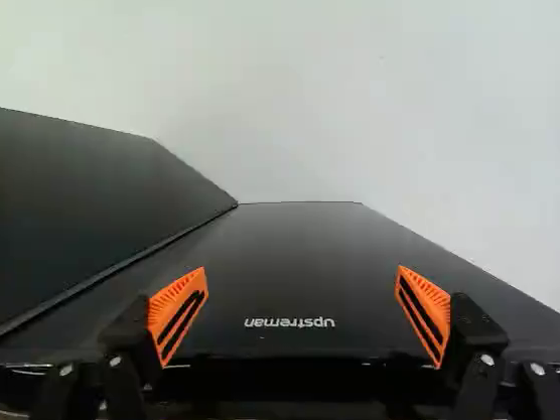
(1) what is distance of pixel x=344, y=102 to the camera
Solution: It's 85.8 centimetres away.
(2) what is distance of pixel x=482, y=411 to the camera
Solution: It's 7.6 centimetres away.
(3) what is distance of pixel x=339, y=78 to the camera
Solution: It's 84.8 centimetres away.
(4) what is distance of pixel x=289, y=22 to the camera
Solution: It's 83.8 centimetres away.
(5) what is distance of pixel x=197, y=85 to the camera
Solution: It's 89.9 centimetres away.
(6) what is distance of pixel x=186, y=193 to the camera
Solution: It's 68.4 centimetres away.
